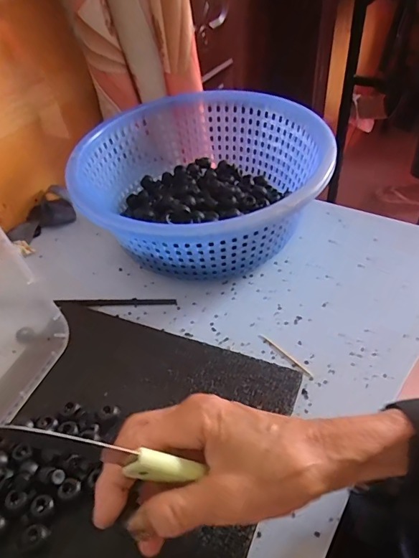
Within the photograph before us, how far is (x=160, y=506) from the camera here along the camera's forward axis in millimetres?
215

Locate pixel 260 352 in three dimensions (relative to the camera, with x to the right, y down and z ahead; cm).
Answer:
(4.7, 6.7, 38.6)

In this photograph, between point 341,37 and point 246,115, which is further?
point 341,37

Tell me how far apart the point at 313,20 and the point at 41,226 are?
123.1 centimetres

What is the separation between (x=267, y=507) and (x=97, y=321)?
0.259 meters

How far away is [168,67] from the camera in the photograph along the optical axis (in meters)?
0.545

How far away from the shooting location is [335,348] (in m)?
0.380

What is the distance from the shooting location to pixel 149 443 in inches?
9.05

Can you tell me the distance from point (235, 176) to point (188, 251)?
20.5 centimetres

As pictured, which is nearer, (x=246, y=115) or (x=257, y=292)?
(x=257, y=292)

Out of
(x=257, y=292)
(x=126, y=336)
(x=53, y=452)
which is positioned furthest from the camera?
(x=257, y=292)

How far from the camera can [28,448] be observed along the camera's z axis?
0.316 metres

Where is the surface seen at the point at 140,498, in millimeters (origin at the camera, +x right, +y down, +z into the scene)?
(-39, 125, 241)

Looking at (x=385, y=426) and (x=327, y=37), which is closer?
(x=385, y=426)

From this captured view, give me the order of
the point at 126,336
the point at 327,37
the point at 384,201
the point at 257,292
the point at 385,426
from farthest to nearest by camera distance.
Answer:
the point at 384,201, the point at 327,37, the point at 257,292, the point at 126,336, the point at 385,426

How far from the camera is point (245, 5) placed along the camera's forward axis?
1.268 meters

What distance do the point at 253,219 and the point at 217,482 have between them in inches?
8.42

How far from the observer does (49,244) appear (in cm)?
52.7

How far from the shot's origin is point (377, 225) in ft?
1.607

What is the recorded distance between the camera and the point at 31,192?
1.847 feet

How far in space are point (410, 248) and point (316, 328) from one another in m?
0.161

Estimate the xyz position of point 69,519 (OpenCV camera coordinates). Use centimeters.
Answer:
(-9.4, 16.2, 28.4)

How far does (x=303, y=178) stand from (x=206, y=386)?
274 mm
